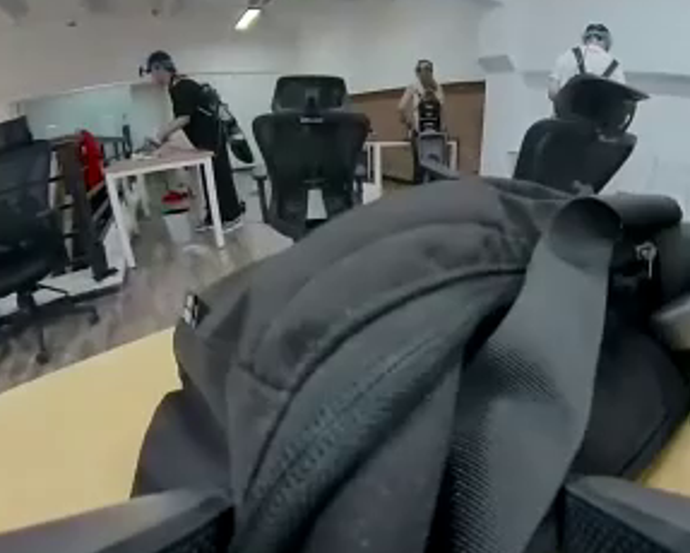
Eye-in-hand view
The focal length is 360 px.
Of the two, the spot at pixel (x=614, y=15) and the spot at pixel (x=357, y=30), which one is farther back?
the spot at pixel (x=357, y=30)

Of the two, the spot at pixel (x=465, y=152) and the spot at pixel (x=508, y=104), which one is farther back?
the spot at pixel (x=465, y=152)

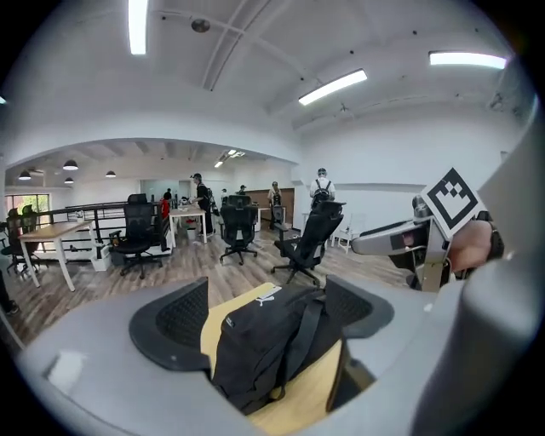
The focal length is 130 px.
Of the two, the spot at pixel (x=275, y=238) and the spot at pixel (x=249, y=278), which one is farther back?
the spot at pixel (x=275, y=238)

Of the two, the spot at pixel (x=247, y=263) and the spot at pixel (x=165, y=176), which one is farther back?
the spot at pixel (x=165, y=176)

